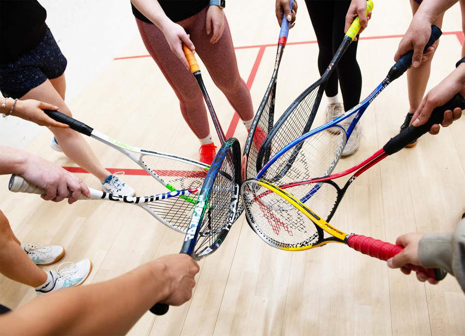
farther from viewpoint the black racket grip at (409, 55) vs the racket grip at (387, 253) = The black racket grip.
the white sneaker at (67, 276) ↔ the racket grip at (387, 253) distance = 1.04 metres.
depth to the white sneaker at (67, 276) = 1.47 metres.
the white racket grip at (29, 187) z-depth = 1.13 metres.
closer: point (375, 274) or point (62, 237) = Point (375, 274).
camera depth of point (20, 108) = 1.26 metres.
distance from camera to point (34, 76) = 1.41 metres.
